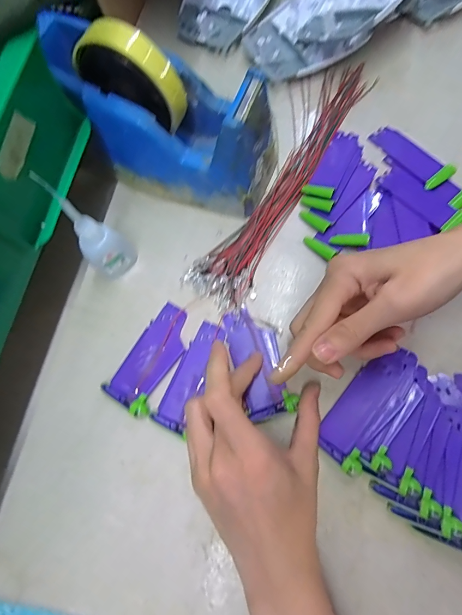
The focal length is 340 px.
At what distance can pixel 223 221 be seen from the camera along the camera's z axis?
315mm

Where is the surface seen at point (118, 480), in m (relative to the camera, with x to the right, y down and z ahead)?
(-0.084, 0.131, 0.256)

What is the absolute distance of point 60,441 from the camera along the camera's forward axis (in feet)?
0.869

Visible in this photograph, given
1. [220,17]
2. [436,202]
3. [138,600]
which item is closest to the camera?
[138,600]

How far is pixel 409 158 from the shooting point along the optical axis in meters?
0.316

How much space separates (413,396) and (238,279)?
6.34 inches

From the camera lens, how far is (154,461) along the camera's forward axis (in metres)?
0.258

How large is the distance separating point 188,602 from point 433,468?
191 mm

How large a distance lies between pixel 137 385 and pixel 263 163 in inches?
8.34

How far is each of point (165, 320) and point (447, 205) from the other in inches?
10.36

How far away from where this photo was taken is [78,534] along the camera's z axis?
246mm

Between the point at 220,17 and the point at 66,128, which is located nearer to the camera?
the point at 66,128

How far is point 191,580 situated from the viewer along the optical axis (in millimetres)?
232

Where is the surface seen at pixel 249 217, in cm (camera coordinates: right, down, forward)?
(1.7, -8.1, 31.4)

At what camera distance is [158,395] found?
0.271m

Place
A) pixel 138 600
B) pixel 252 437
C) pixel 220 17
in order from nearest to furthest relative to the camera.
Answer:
pixel 252 437 < pixel 138 600 < pixel 220 17

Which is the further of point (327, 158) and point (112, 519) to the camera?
point (327, 158)

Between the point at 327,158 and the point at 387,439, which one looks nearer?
the point at 387,439

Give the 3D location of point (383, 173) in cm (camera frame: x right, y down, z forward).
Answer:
(13.9, -12.2, 31.3)

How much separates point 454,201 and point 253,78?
198mm

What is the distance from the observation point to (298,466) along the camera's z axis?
0.720 ft

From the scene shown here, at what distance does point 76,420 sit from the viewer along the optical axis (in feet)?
0.879

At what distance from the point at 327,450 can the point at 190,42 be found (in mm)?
422
